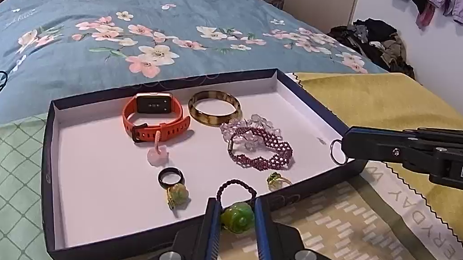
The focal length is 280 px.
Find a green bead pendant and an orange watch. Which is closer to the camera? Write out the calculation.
Green bead pendant: pixel (238, 217), depth ~ 12.3 cm
Orange watch: pixel (146, 104), depth ~ 29.9 cm
Depths: 12.3 < 29.9
Closer to the camera: green bead pendant
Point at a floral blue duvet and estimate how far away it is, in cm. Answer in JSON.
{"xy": [132, 21], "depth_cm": 78.5}
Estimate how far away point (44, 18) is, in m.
0.699
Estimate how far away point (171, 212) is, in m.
0.211
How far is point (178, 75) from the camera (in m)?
0.525
